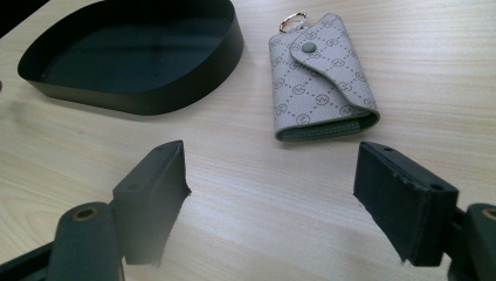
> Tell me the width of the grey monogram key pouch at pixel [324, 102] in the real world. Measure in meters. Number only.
0.062
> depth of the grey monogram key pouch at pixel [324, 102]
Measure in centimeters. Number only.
16.3
